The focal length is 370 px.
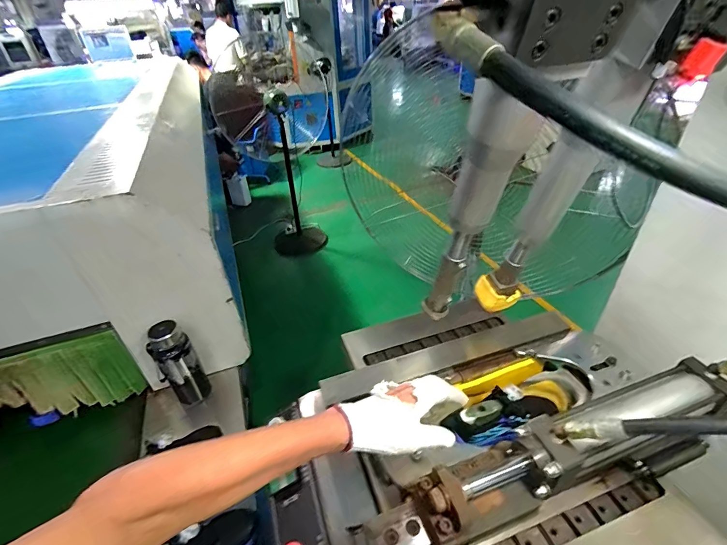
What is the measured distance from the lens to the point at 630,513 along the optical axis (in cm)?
49.1

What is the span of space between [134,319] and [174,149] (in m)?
0.490

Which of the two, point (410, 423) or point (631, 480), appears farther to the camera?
point (631, 480)

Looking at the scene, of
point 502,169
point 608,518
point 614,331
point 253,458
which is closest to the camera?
point 253,458

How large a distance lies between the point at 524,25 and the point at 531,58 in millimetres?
26

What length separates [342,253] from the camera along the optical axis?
105.37 inches

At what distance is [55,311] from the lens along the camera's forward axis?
0.796 meters

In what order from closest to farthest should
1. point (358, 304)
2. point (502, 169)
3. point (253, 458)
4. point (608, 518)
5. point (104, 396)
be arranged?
1. point (253, 458)
2. point (502, 169)
3. point (608, 518)
4. point (104, 396)
5. point (358, 304)

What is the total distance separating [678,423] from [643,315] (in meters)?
0.380

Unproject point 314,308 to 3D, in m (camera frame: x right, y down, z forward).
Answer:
(-0.312, 0.231, 2.362)

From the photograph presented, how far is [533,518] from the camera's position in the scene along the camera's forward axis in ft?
1.606

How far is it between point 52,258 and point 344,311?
5.563ft

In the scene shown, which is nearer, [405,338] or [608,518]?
[608,518]

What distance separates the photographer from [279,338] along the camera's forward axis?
2.310 meters

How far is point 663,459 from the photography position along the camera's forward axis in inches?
20.49

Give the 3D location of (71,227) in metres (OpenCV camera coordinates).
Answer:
(-0.547, -0.084, 0.690)

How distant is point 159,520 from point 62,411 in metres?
0.812

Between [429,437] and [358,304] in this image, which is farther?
[358,304]

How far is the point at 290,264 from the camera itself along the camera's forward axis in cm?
249.2

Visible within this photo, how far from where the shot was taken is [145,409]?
966 mm

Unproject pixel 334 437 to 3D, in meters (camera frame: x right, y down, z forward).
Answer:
(-0.033, 0.186, 0.414)

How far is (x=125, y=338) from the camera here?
0.883 metres

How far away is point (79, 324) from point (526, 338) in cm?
96.9
